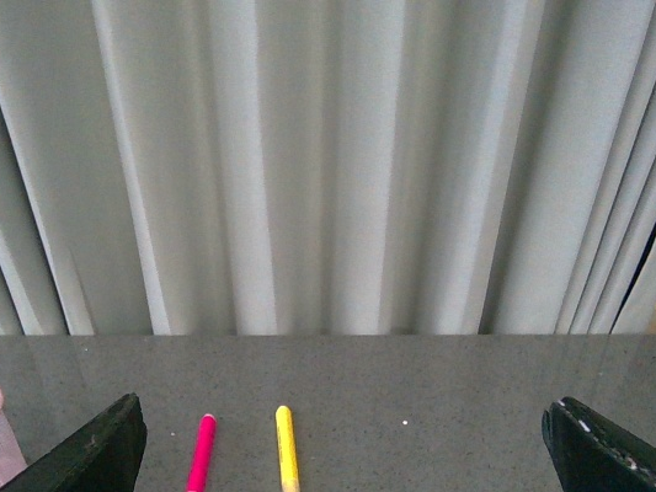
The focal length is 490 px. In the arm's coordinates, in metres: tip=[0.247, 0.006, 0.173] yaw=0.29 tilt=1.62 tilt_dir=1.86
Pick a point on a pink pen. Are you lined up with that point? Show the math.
Pink pen: pixel (196, 482)
Where the gripper would land if it went straight down: below the image
Error right in the image ≈ -0.104 m
Error up in the image ≈ 0.232 m
Image right, in the arm's axes = (cos(yaw), sin(yaw)) = (cos(0.29), sin(0.29)) = (0.958, 0.286)
Image up, in the arm's axes = (-sin(yaw), cos(yaw)) = (-0.286, 0.958)
Move = error right × image right + error up × image up = -0.104 × (0.958, 0.286) + 0.232 × (-0.286, 0.958) = (-0.166, 0.193) m
Goal = tip + move = (0.247, 0.006) + (-0.166, 0.193) = (0.081, 0.199) m
Distance to move = √((-0.166)² + 0.193²) = 0.255 m
Lined up (within 0.02 m)? 0.255 ≥ 0.02, so no
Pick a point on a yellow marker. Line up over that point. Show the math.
Yellow marker: pixel (289, 474)
Where the gripper would land if it went straight down: below the image
Error right in the image ≈ -0.022 m
Error up in the image ≈ 0.242 m
Image right, in the arm's axes = (cos(yaw), sin(yaw)) = (cos(0.29), sin(0.29)) = (0.958, 0.286)
Image up, in the arm's axes = (-sin(yaw), cos(yaw)) = (-0.286, 0.958)
Move = error right × image right + error up × image up = -0.022 × (0.958, 0.286) + 0.242 × (-0.286, 0.958) = (-0.090, 0.226) m
Goal = tip + move = (0.247, 0.006) + (-0.090, 0.226) = (0.157, 0.232) m
Distance to move = √((-0.090)² + 0.226²) = 0.243 m
Lined up to begin with (within 0.02 m)? 0.243 ≥ 0.02, so no
